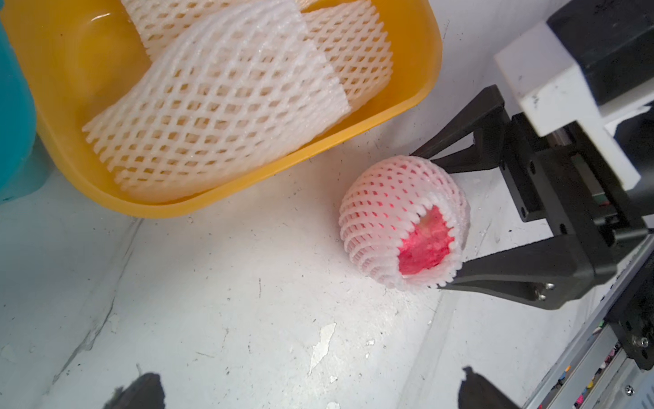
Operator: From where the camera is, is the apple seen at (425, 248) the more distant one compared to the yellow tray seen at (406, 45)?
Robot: No
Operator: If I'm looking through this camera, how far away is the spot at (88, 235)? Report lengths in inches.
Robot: Roughly 7.5 in
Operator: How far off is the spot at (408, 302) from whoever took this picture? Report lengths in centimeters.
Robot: Roughly 25.8 cm
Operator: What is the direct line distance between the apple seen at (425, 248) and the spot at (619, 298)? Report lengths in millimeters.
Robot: Roughly 314 mm
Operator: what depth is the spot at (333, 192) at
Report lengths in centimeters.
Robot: Roughly 25.0 cm
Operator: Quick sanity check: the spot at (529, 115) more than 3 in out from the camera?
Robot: Yes
